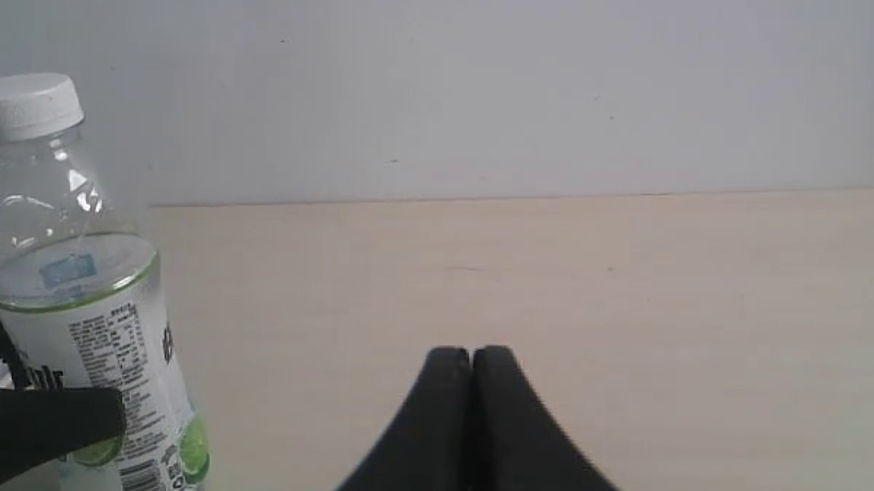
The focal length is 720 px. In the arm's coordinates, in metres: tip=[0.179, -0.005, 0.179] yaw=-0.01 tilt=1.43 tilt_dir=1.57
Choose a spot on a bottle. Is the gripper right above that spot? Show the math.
Bottle: pixel (102, 376)
Spot straight below the gripper: below the image
Error right in the image ≈ -0.171 m
Error up in the image ≈ 0.160 m
Image right, in the arm's axes = (cos(yaw), sin(yaw)) = (cos(-0.01), sin(-0.01)) = (1.000, -0.010)
Image up, in the arm's axes = (-sin(yaw), cos(yaw)) = (0.010, 1.000)
Move = error right · image right + error up · image up = -0.171 · (1.000, -0.010) + 0.160 · (0.010, 1.000) = (-0.169, 0.162) m
New position = tip + move = (0.179, -0.005) + (-0.169, 0.162) = (0.010, 0.157) m
Length of the move = √((-0.169)² + 0.162²) = 0.234 m
Lined up (within 0.02 m)? 0.234 ≥ 0.02, so no
